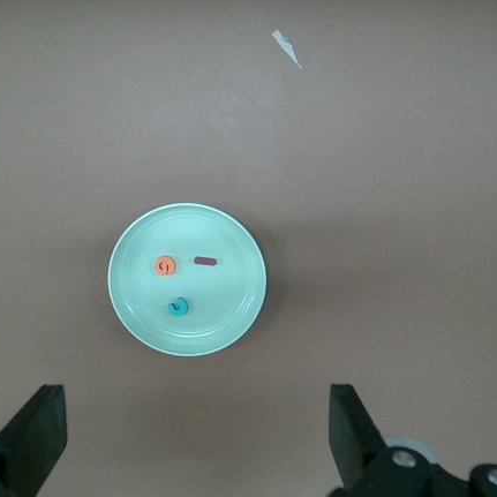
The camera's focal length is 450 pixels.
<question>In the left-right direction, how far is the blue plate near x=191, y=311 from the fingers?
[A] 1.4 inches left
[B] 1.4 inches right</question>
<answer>A</answer>
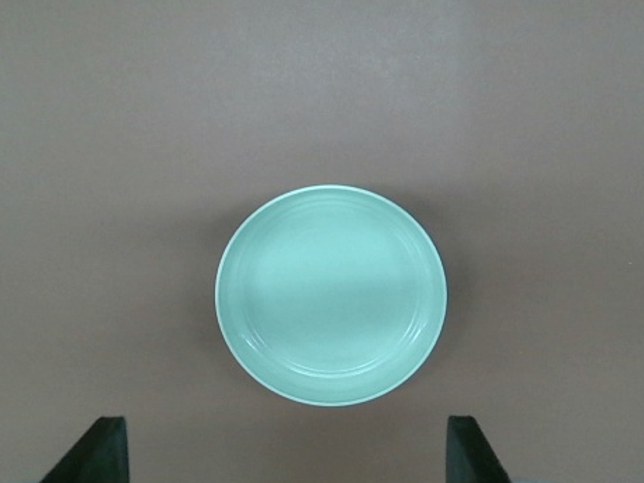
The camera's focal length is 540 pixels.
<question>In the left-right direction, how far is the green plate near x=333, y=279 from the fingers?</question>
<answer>0.7 inches right</answer>
